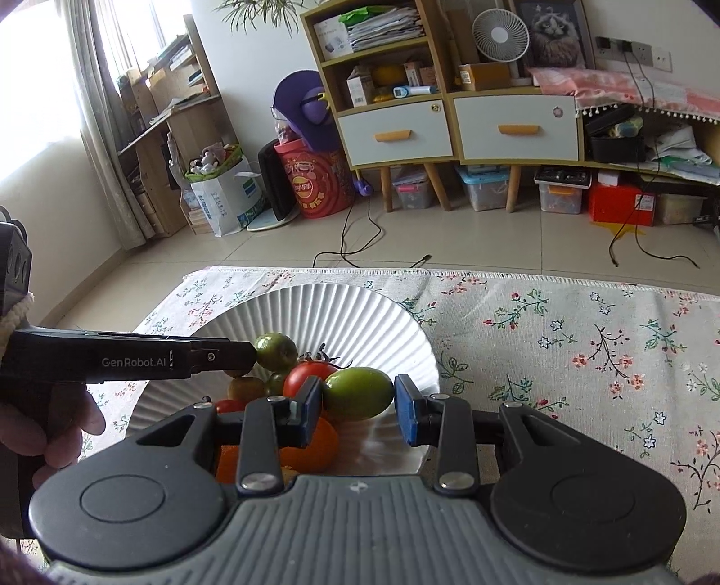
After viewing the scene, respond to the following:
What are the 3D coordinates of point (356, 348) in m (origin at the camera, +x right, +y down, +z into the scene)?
(-0.001, 0.027, 0.215)

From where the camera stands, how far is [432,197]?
1.121 m

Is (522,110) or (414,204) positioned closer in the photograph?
(522,110)

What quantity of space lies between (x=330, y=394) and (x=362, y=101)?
1066 mm

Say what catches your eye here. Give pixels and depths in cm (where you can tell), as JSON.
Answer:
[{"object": "oval green fruit", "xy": [358, 392], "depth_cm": 13.3}, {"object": "large green fruit", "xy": [275, 351], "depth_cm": 21.3}, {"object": "white ribbed plate", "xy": [315, 311], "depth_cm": 24.7}, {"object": "floral cloth", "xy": [563, 342], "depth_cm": 19.6}, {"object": "red tomato", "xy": [301, 373]}]

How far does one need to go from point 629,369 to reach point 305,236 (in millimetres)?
1186

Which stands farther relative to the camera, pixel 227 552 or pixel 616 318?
pixel 616 318

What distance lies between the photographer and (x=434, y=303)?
0.260 m

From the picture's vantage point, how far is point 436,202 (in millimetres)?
1141

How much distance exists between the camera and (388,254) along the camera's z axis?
99.0 centimetres

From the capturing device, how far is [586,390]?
0.544ft

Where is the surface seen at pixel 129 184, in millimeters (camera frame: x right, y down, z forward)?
(-1487, -795, 1720)

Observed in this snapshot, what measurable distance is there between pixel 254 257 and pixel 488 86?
1.021m

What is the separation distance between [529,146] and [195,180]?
1399 mm

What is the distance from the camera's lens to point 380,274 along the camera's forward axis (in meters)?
0.310

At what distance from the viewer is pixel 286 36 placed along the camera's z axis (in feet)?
3.315

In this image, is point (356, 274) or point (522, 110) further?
point (522, 110)

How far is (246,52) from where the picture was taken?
1145mm
